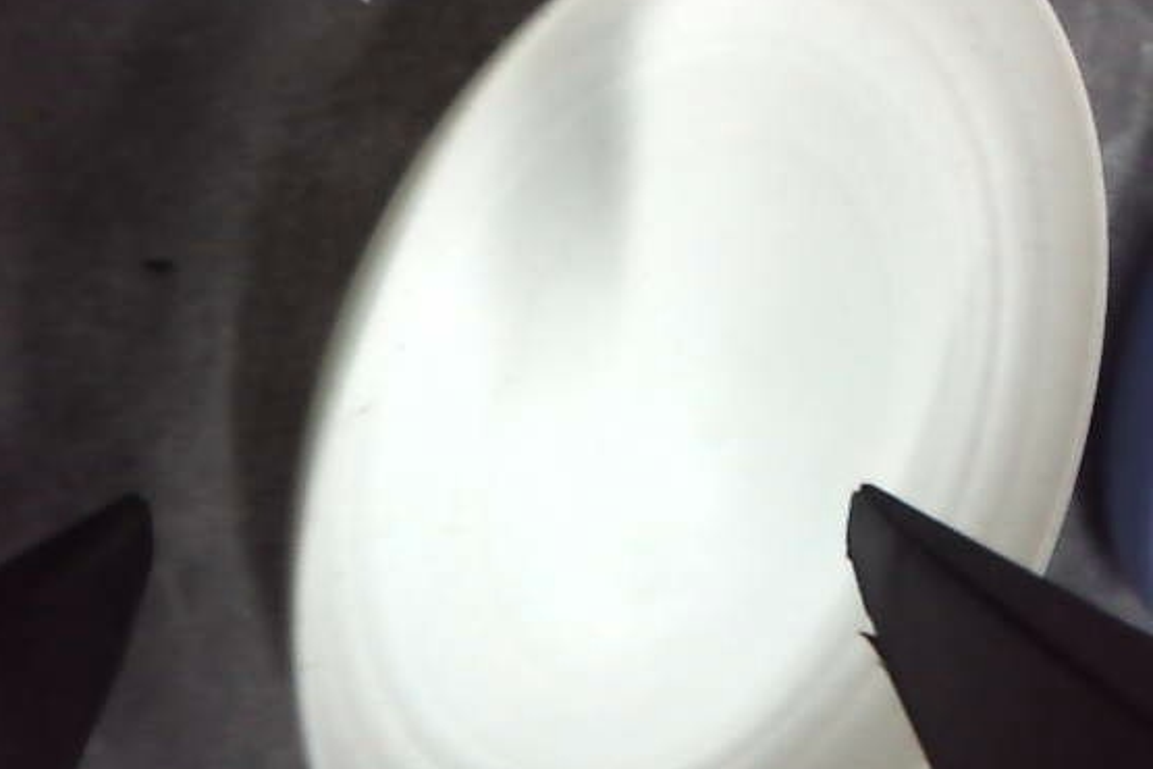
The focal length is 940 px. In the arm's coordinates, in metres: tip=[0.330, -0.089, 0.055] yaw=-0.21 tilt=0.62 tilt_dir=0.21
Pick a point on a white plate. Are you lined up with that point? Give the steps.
White plate: pixel (694, 370)
Going straight down, the gripper lands at: (412, 462)
Gap right in the image: about 0.064 m
Gap up in the image: about 0.006 m
Image right, in the arm's axes = (cos(yaw), sin(yaw)) = (cos(-0.21), sin(-0.21)) = (0.978, -0.208)
Image up, in the arm's axes = (-sin(yaw), cos(yaw)) = (0.208, 0.978)
Move = gap right * image right + gap up * image up = 0.064 * (0.978, -0.208) + 0.006 * (0.208, 0.978) = (0.064, -0.007) m
Target = tip + move = (0.330, -0.089) + (0.064, -0.007) = (0.394, -0.096) m
Distance to move = sqrt(0.064^2 + (-0.007)^2) = 0.064 m
Lined up (within 0.02 m)? 0.064 >= 0.02, so no
